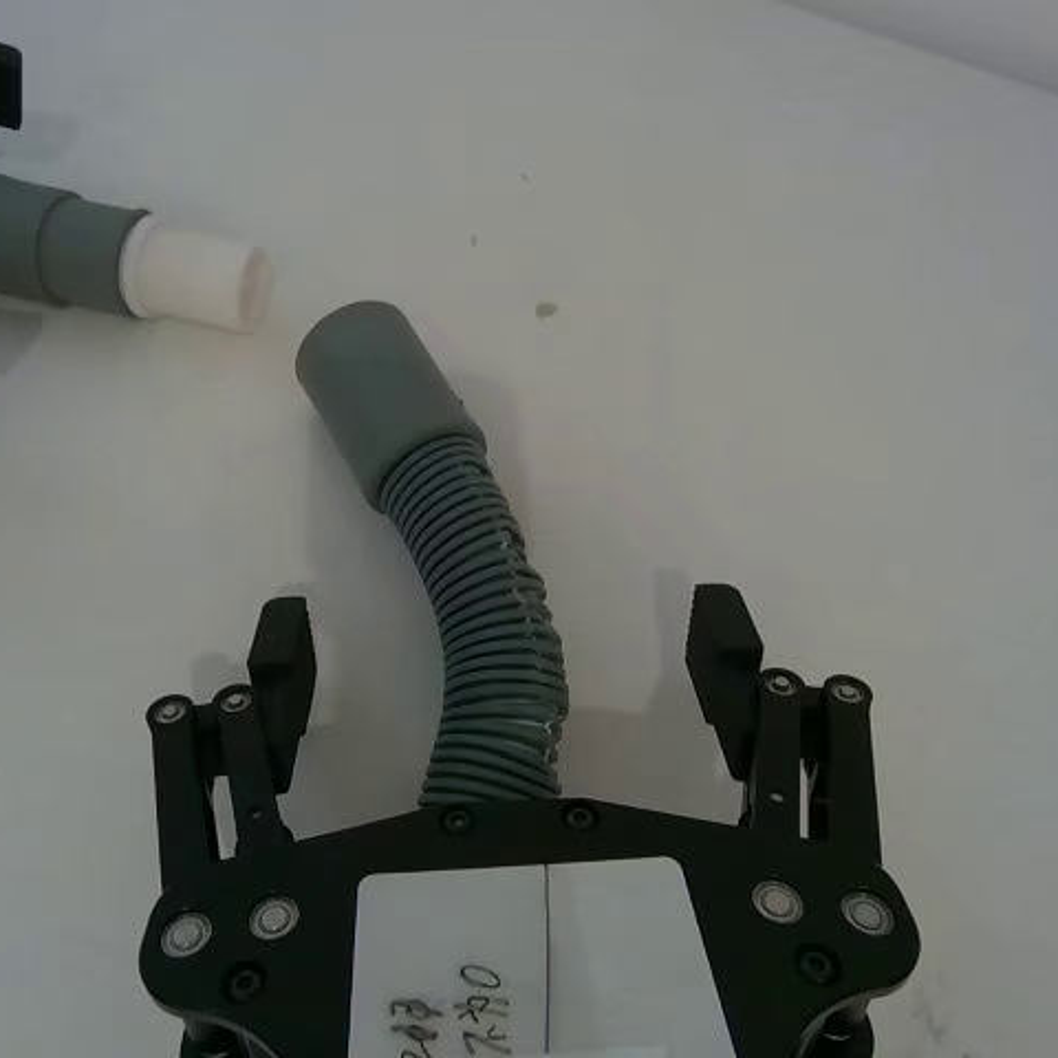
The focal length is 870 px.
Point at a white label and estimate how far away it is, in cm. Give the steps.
Pixel: (543, 948)
Edge pixels: (355, 957), (706, 957)
Span in pixels = 706 − 355 = 351 px
Physical span ≈ 3.9 cm
Depth = focal length × physical span ÷ span in pixels = 870 × 3.9 ÷ 351 = 9.7 cm
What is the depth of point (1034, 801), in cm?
15.6
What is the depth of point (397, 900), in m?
0.103
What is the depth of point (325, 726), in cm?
15.8
